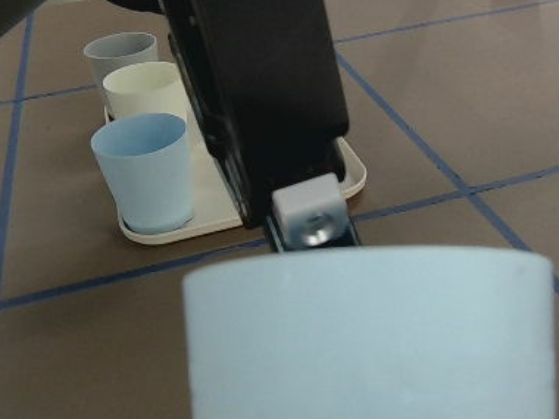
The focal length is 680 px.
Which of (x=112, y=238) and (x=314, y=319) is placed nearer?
(x=314, y=319)

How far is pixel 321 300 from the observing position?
5.10 inches

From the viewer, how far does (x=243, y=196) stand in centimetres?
20.9

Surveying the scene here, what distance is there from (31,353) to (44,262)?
0.345 ft

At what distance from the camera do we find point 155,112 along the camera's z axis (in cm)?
63.3

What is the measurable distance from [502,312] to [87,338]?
401 millimetres

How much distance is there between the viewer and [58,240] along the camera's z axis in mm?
590

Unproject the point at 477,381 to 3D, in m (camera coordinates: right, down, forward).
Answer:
(0.038, 0.033, 0.130)

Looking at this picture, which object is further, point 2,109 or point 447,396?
point 2,109

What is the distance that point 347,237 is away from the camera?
20.3 cm

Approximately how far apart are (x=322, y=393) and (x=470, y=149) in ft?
1.813

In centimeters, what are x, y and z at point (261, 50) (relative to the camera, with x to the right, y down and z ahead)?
(-0.5, -4.2, 18.1)

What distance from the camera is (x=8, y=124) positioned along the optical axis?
0.796 m

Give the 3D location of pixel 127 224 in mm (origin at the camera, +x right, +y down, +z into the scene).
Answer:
(-128, 12, 580)

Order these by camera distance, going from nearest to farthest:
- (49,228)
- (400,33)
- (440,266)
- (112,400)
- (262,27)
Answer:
(440,266) < (262,27) < (112,400) < (49,228) < (400,33)

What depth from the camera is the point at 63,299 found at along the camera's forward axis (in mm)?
524

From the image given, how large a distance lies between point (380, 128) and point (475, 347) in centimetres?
58.2

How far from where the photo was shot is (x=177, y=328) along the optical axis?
48.4cm

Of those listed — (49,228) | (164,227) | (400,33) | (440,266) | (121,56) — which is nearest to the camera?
(440,266)

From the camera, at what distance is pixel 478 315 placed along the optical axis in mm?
131

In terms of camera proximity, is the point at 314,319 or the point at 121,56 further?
the point at 121,56

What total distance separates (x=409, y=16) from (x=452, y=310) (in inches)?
35.43

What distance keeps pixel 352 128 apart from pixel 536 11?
41.8 cm
